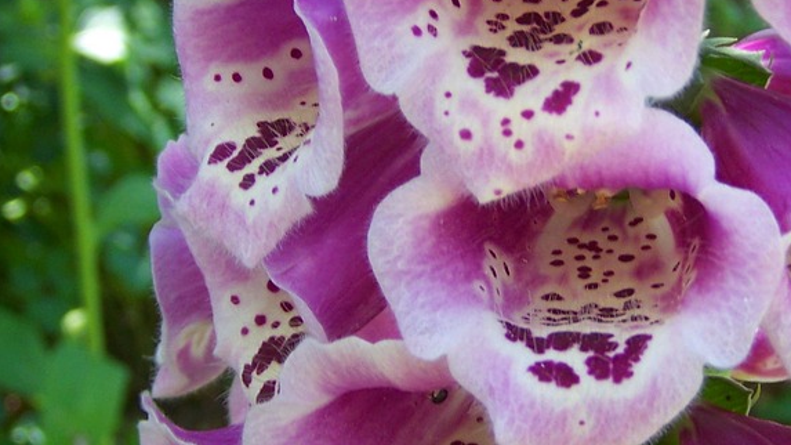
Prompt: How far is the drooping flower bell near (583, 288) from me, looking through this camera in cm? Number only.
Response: 20.0

